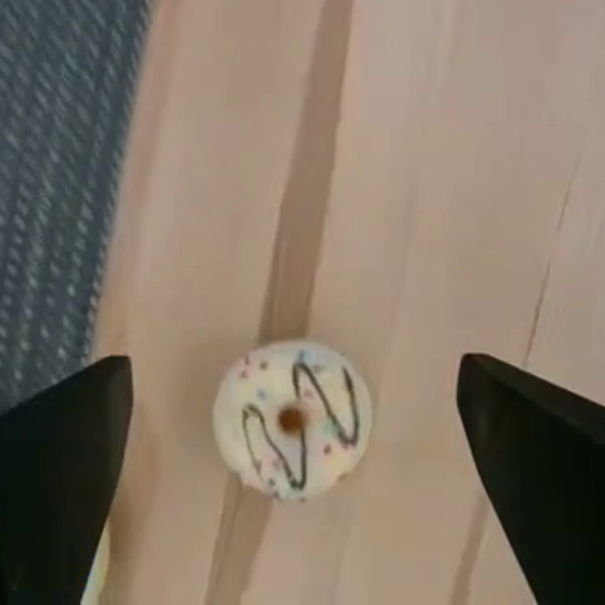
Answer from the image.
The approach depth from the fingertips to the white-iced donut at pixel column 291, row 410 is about 0.06 meters.
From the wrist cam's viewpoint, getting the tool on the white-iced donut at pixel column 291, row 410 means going down.
